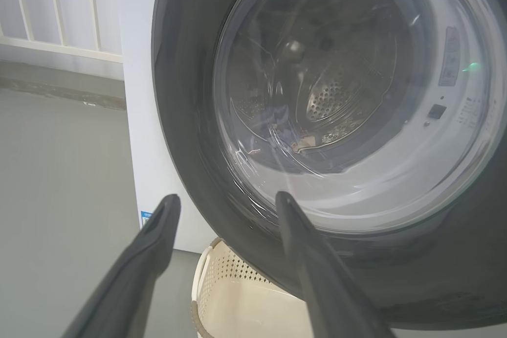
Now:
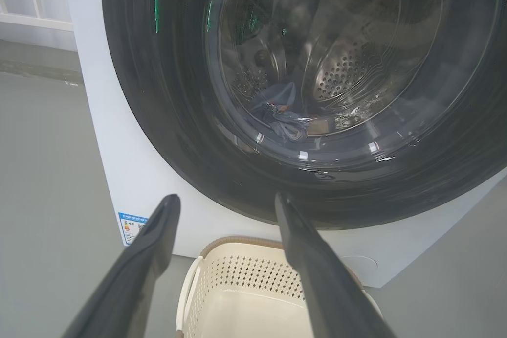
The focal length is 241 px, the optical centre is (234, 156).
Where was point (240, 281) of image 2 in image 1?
[243, 275]
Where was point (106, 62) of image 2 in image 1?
[145, 90]
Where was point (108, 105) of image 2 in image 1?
[143, 122]
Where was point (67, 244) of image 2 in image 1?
[92, 242]
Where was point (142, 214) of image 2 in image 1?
hidden
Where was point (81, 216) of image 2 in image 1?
[104, 218]
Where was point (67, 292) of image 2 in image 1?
[94, 281]
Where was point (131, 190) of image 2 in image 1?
[153, 191]
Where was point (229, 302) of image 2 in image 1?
[233, 292]
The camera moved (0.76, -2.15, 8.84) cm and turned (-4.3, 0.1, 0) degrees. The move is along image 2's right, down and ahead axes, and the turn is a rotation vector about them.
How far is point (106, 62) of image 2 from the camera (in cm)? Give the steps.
In image 1: (145, 90)
Lens distortion: small
Without the rotation = (145, 90) rotated by (4.3, -0.1, 0) degrees = (142, 70)
Parallax in x = 142 − 106 = 36 px
Pixels from centre = 142 − 234 = -92 px
Depth = (focal length × move right − pixels from centre × move ahead) ÷ parallax = (241 × 0.76 − (-92) × 8.84) ÷ 36 = (183.16 − (-813.28)) ÷ 36 = 996.44 ÷ 36 = 27.7 cm
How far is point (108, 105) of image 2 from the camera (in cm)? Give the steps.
In image 1: (143, 122)
Lens distortion: small
Without the rotation = (143, 122) rotated by (4.3, -0.1, 0) degrees = (141, 103)
Parallax in x = 141 − 108 = 33 px
Pixels from centre = 141 − 234 = -93 px
Depth = (focal length × move right − pixels from centre × move ahead) ÷ parallax = (241 × 0.76 − (-93) × 8.84) ÷ 33 = (183.16 − (-822.12)) ÷ 33 = 1005.28 ÷ 33 = 30.5 cm
